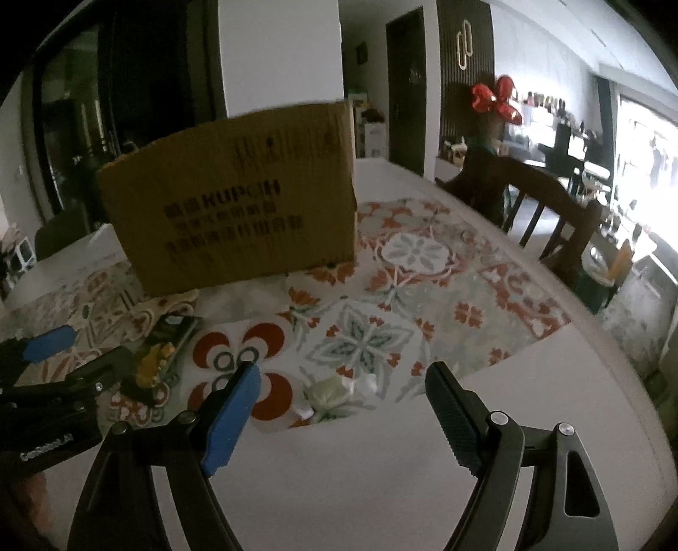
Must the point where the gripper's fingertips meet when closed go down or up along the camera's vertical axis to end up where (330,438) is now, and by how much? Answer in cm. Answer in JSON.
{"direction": "down", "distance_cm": 4.5}

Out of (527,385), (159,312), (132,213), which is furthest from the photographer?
(159,312)

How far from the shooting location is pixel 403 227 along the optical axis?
0.31 m

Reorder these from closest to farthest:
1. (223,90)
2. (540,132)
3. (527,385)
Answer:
(527,385) → (223,90) → (540,132)

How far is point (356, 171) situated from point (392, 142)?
3011mm

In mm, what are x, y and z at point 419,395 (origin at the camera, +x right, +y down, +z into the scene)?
(47, 63, 147)

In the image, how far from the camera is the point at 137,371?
0.15m

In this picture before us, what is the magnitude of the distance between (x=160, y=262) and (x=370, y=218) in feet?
0.83

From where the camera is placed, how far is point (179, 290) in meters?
0.23

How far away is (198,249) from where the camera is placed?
0.678 feet

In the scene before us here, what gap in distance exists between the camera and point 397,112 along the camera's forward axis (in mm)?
2575

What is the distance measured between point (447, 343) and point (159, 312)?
260mm

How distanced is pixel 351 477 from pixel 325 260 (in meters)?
0.19

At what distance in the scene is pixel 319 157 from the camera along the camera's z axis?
0.18 meters

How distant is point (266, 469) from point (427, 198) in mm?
400

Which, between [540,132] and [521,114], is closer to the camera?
[521,114]

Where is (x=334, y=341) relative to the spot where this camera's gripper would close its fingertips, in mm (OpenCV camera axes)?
(-8, -1, 54)

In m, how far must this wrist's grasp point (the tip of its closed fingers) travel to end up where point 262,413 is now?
0.06

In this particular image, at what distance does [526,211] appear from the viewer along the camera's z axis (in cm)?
191.7

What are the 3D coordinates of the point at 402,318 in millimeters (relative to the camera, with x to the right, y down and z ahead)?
(45, 21, 196)

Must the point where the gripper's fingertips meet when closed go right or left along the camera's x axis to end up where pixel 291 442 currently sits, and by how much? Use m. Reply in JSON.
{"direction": "left", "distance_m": 0.030}

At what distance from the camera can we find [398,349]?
0.573ft

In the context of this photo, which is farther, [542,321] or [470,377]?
[542,321]

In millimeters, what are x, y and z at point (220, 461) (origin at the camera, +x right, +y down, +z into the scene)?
(-39, 54, 63)

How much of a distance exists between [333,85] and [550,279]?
1322mm

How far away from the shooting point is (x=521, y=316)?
18.7 cm

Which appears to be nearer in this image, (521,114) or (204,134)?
(204,134)
